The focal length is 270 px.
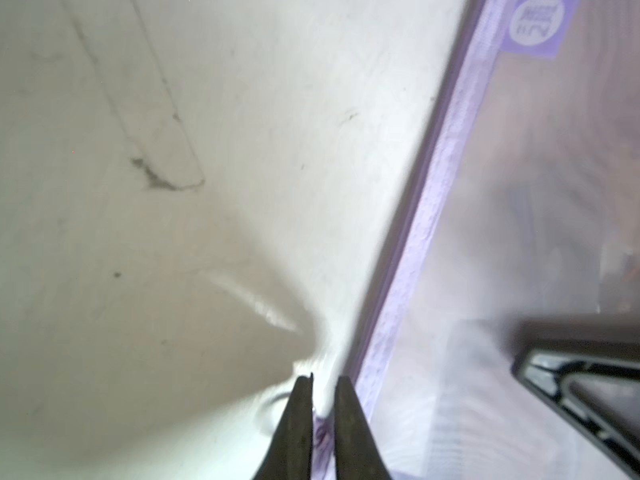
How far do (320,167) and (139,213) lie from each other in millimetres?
53

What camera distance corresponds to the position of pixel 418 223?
111 millimetres

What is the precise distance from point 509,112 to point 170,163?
12.7 cm

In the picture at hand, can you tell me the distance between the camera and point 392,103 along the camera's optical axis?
0.310 feet

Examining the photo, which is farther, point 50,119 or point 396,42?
point 396,42

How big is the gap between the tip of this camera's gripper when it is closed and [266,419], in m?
0.027

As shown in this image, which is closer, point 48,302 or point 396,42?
point 48,302

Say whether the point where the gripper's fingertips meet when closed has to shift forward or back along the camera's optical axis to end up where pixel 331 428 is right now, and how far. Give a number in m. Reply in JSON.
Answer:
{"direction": "forward", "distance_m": 0.020}

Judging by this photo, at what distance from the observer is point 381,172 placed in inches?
3.93

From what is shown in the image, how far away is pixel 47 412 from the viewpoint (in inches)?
2.64

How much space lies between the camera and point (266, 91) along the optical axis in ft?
0.249

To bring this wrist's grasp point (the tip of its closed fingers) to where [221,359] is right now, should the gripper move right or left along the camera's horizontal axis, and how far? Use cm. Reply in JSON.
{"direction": "left", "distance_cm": 3.4}

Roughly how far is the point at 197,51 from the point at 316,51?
3.3cm

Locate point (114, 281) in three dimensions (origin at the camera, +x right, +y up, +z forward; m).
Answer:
(-0.051, -0.010, 0.068)

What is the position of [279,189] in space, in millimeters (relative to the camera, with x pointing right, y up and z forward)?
(-12, 15, 84)

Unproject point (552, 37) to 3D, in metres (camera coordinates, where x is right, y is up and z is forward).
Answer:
(0.094, 0.077, 0.106)

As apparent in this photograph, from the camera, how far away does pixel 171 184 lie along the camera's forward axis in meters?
0.070

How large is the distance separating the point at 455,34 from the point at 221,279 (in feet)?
0.381

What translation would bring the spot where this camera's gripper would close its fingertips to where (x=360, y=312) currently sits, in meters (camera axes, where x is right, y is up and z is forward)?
(0.015, 0.021, 0.019)

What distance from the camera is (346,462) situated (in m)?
0.061

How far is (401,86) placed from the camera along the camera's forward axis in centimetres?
9.4

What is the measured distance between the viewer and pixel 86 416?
0.235 ft

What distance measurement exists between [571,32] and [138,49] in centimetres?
15.5

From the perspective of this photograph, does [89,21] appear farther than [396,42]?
No

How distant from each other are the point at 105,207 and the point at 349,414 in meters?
0.080
